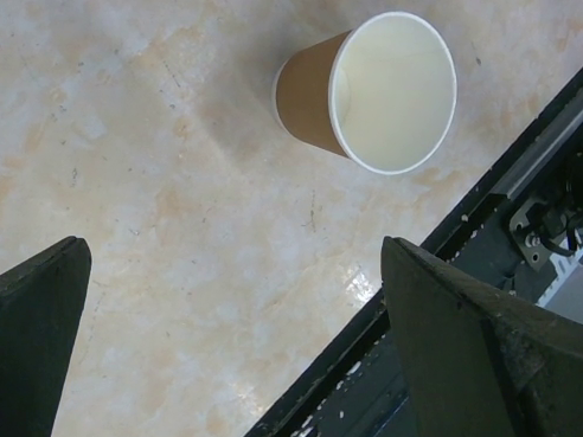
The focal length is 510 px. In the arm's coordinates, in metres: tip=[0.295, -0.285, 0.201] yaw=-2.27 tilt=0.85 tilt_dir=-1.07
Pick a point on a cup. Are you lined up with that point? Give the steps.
Cup: at (363, 101)
Going straight down, the gripper lands at: (118, 189)
Error right in the image ≈ 0.166 m
Error up in the image ≈ 0.059 m
Image right, in the arm's axes = (cos(yaw), sin(yaw)) = (cos(-2.27), sin(-2.27)) = (-0.644, -0.765)
Image up, in the arm's axes = (-sin(yaw), cos(yaw)) = (0.765, -0.644)
Move = error right · image right + error up · image up = 0.166 · (-0.644, -0.765) + 0.059 · (0.765, -0.644) = (-0.062, -0.165) m
Target = tip + move = (0.295, -0.285) + (-0.062, -0.165) = (0.233, -0.450) m
Distance to move = √((-0.062)² + (-0.165)²) = 0.176 m
Lined up (within 0.02 m)? 0.176 ≥ 0.02, so no
